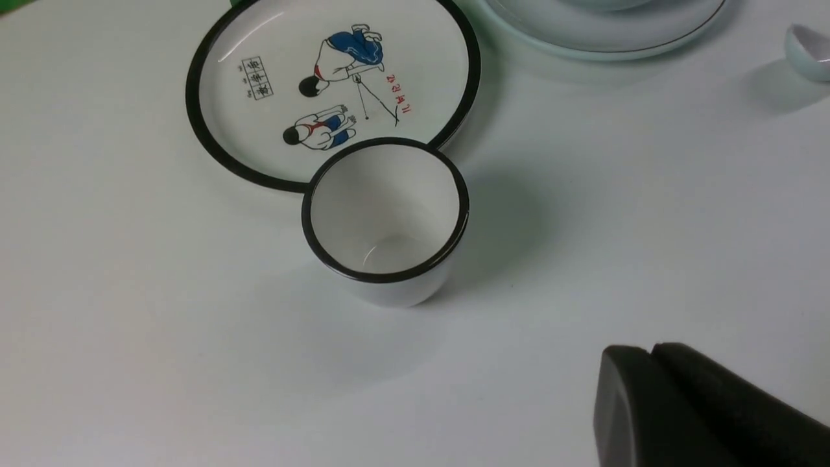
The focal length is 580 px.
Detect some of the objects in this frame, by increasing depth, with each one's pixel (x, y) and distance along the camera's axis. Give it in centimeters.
- white cup: [388, 216]; 32.2 cm
- white plate: [275, 88]; 39.4 cm
- white plate: [557, 27]; 39.7 cm

